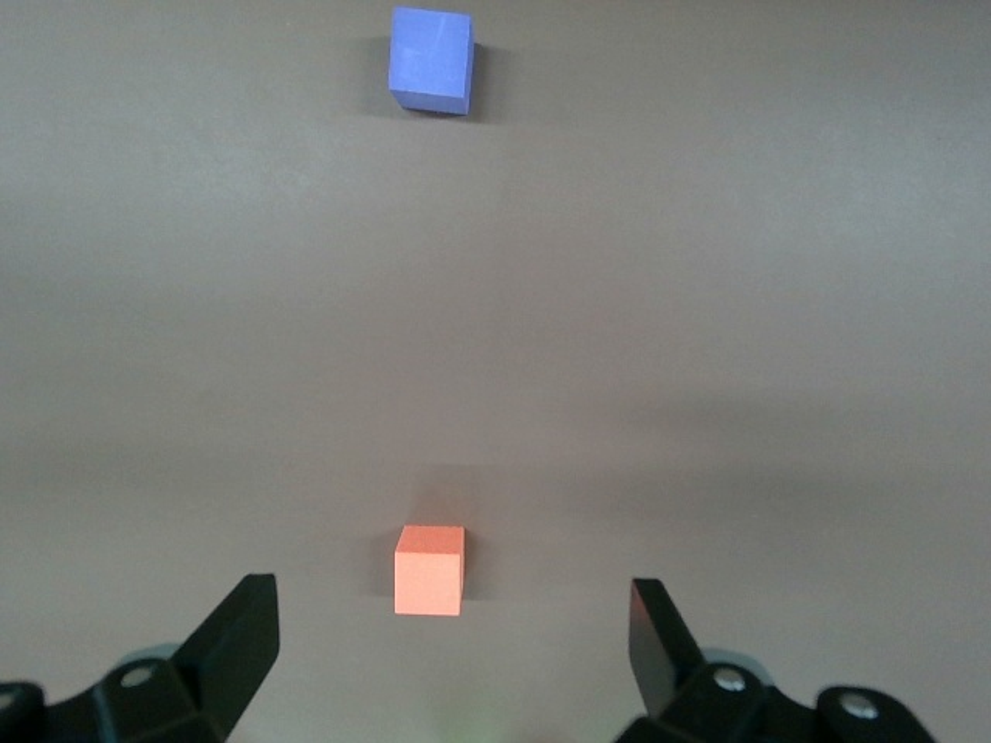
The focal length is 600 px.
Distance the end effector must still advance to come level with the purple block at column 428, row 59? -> 33.0 cm
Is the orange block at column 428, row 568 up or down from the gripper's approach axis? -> down
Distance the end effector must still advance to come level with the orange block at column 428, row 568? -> 36.2 cm
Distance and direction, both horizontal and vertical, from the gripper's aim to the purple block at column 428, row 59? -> left by 4.1 cm / up by 26.6 cm
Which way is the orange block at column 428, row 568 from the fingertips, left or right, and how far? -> left by 5.0 cm
